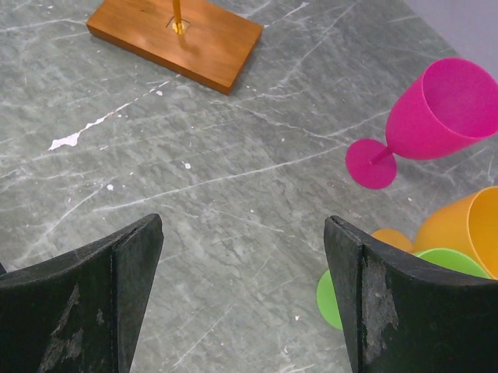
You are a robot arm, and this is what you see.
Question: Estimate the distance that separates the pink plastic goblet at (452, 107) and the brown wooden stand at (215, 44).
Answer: 12.0 inches

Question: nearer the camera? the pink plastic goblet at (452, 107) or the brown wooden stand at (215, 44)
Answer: the pink plastic goblet

